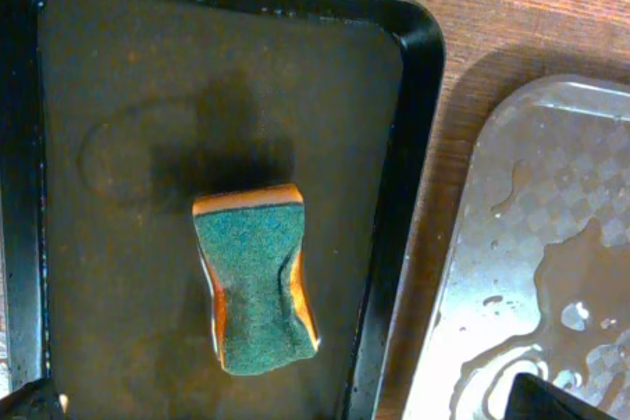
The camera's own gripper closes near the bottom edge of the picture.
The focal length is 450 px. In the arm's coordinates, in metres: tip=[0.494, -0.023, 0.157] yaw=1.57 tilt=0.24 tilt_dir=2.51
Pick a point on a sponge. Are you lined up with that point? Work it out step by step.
Sponge: at (248, 221)
Where the gripper would land: (249, 240)
Gap right in the picture ≈ 0.000 m
Gap up in the picture ≈ 0.010 m
Picture right, in the arm's axes = (cos(yaw), sin(yaw)) = (cos(1.57), sin(1.57)) = (0.001, 1.000)
Picture up, in the arm's axes = (-sin(yaw), cos(yaw)) = (-1.000, 0.001)
Move = gap right × picture right + gap up × picture up = 0.000 × (0.001, 1.000) + 0.010 × (-1.000, 0.001) = (-0.010, 0.000) m
New position = tip + move = (0.494, -0.023) + (-0.010, 0.000) = (0.484, -0.023) m
Distance to move = √((-0.010)² + 0.000²) = 0.010 m
Lined up (within 0.02 m)? 0.010 < 0.02, so yes
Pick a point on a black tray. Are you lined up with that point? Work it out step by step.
Black tray: at (195, 93)
Where the gripper would land: (249, 240)
Gap right in the picture ≈ -0.024 m
Gap up in the picture ≈ 0.070 m
Picture right, in the arm's axes = (cos(yaw), sin(yaw)) = (cos(1.57), sin(1.57)) = (0.001, 1.000)
Picture up, in the arm's axes = (-sin(yaw), cos(yaw)) = (-1.000, 0.001)
Move = gap right × picture right + gap up × picture up = -0.024 × (0.001, 1.000) + 0.070 × (-1.000, 0.001) = (-0.070, -0.024) m
New position = tip + move = (0.494, -0.023) + (-0.070, -0.024) = (0.424, -0.047) m
Distance to move = √((-0.070)² + (-0.024)²) = 0.074 m
Lined up (within 0.02 m)? 0.074 ≥ 0.02, so no
